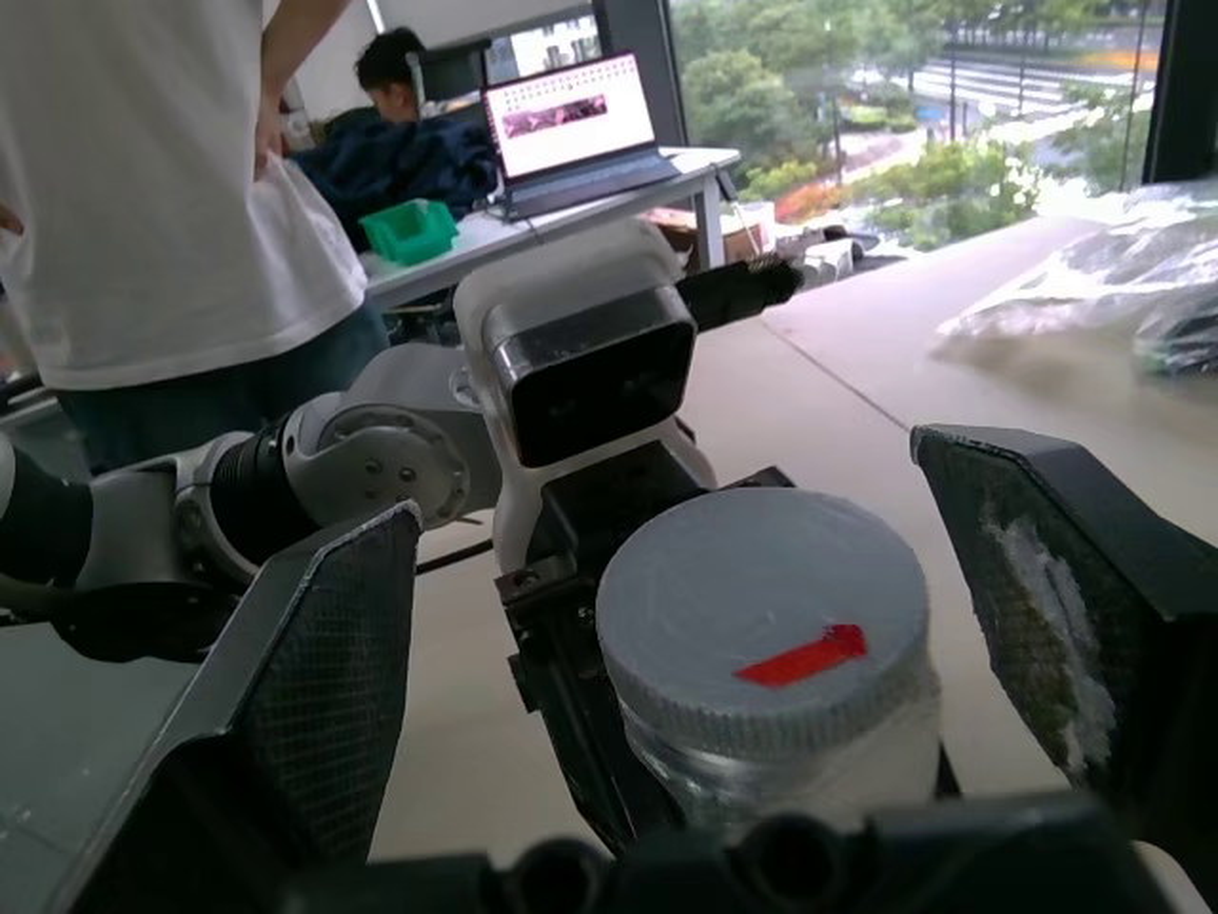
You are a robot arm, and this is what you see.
Question: Quick check: the lid wider than 60 mm? Answer in JSON.
Answer: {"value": false}

Question: Please compare the white shirt and the laptop and say which is nearer to the camera. Answer in JSON.
Answer: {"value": "white shirt"}

Question: What is the depth value of the lid? Measure in mm. Answer in JSON.
Answer: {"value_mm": 90}

